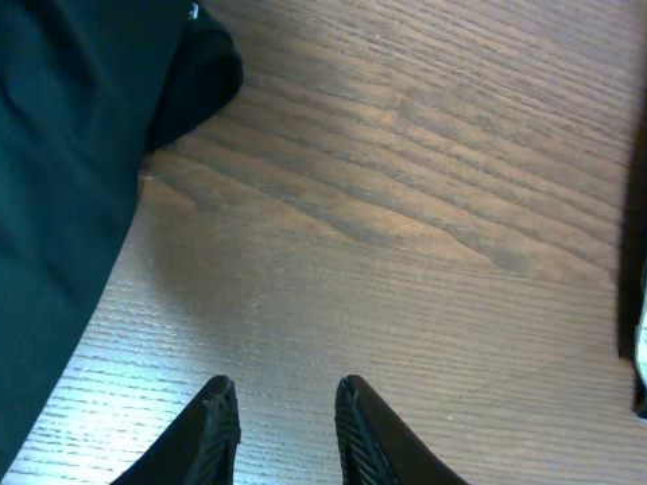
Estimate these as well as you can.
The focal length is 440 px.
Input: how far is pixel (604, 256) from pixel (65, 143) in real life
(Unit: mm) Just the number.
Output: 293
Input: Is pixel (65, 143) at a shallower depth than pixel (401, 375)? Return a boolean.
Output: true
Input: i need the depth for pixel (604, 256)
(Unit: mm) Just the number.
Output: 272
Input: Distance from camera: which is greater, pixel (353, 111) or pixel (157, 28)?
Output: pixel (353, 111)
